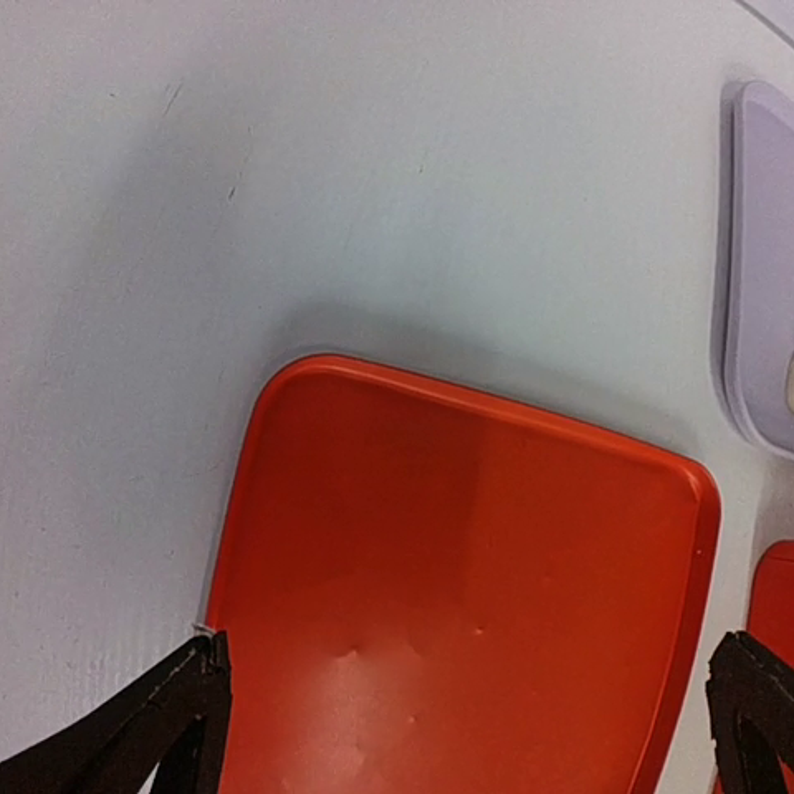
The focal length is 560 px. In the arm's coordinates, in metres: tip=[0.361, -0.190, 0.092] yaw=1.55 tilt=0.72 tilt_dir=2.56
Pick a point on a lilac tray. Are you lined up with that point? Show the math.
Lilac tray: pixel (784, 248)
Going straight down, the gripper lands at: (359, 590)
Error right in the picture ≈ 0.220 m
Error up in the picture ≈ 0.154 m
Picture right, in the arm's axes = (cos(yaw), sin(yaw)) = (cos(1.55), sin(1.55)) = (0.021, 1.000)
Picture up, in the arm's axes = (-sin(yaw), cos(yaw)) = (-1.000, 0.021)
Move = error right × picture right + error up × picture up = 0.220 × (0.021, 1.000) + 0.154 × (-1.000, 0.021) = (-0.149, 0.223) m
Goal = tip + move = (0.361, -0.190) + (-0.149, 0.223) = (0.212, 0.033) m
Length of the move = √((-0.149)² + 0.223²) = 0.268 m
Lined up (within 0.02 m)? 0.268 ≥ 0.02, so no
